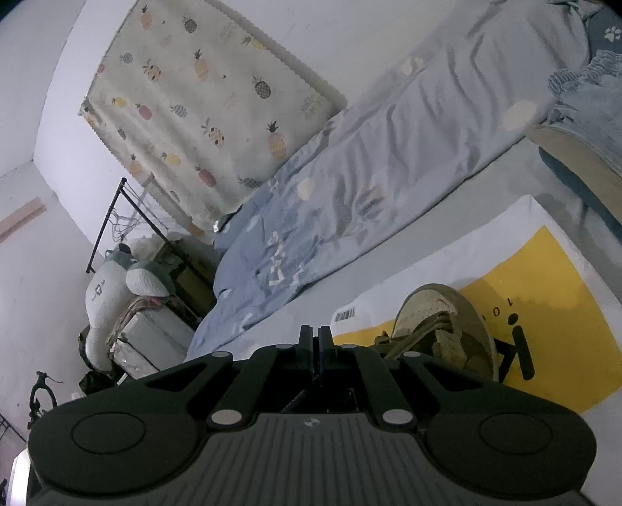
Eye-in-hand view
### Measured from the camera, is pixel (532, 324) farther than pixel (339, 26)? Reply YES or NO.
NO.

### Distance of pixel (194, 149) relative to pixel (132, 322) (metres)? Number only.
0.95

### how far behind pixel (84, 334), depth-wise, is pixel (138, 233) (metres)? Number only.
0.39

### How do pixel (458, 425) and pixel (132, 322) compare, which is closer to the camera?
pixel (458, 425)

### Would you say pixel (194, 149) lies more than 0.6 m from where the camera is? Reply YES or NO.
YES.

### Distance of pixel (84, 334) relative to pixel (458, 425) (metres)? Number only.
1.93

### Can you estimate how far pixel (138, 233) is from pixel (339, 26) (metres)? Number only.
1.71

